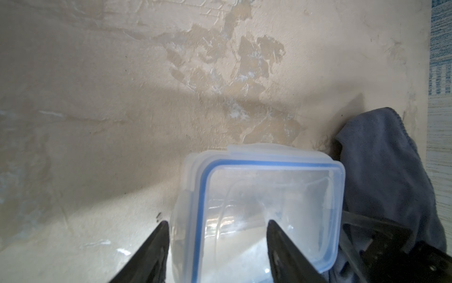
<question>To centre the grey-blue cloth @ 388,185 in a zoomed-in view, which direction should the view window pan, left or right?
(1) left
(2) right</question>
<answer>2</answer>
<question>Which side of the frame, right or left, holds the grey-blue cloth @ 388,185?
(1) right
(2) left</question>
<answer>1</answer>
